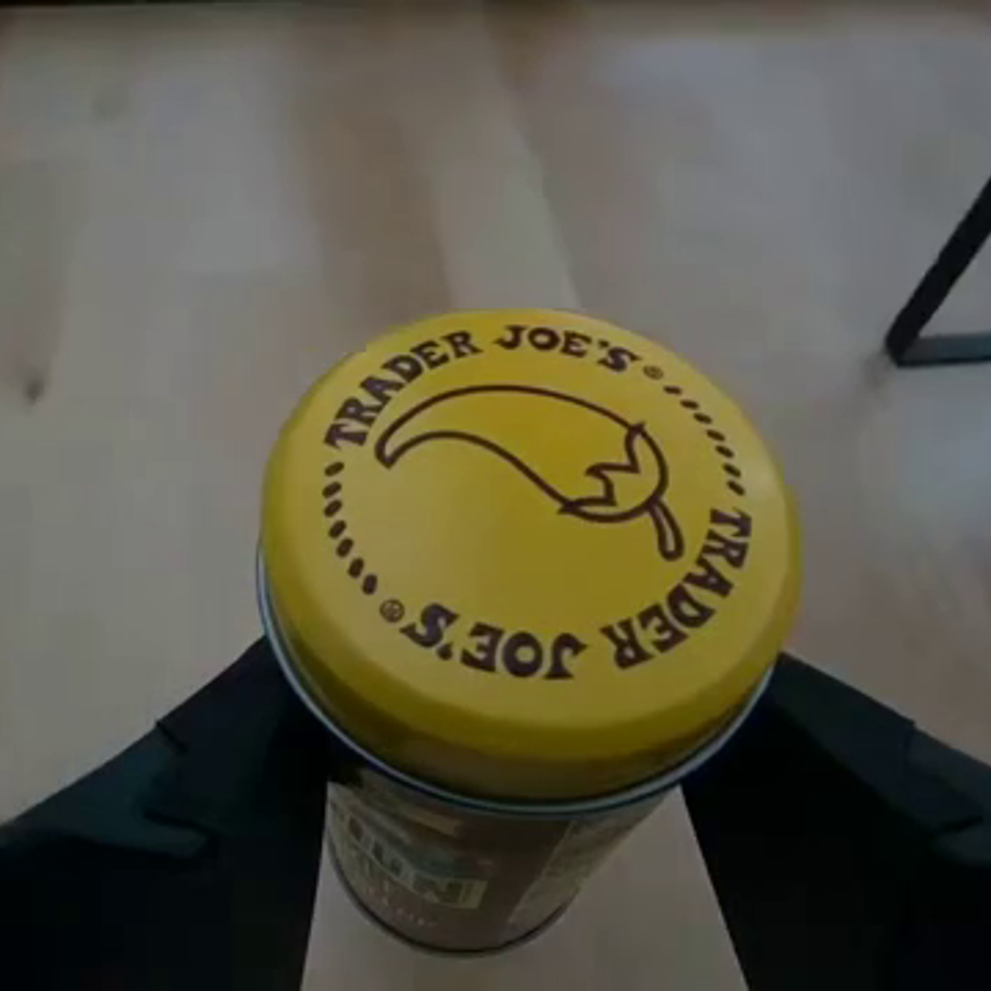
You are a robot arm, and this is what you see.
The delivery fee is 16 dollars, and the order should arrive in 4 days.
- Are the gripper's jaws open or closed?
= Open, with one on each side
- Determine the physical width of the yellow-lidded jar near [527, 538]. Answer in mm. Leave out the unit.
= 45
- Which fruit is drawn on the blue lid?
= The lid is yellow, and the drawing looks like a chili pepper.
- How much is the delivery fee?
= The delivery fee is 16 dollars.
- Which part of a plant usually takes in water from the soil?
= The roots
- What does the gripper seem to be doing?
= Grasping a coffee can
